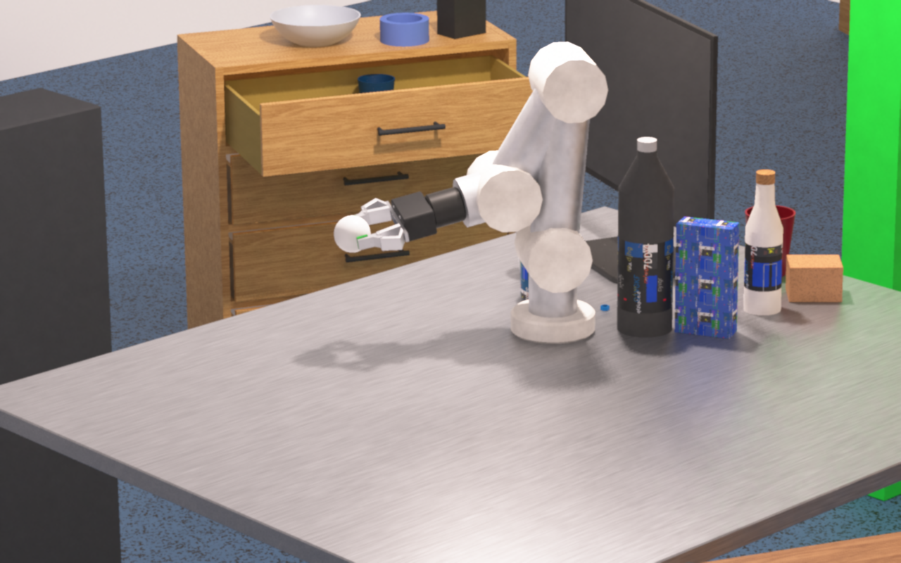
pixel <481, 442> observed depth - 4.42 m
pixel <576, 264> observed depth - 4.79 m
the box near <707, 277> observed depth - 4.81 m
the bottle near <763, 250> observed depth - 4.90 m
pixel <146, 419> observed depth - 4.52 m
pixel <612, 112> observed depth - 5.21 m
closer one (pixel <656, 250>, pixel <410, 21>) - pixel <656, 250>
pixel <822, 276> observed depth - 4.98 m
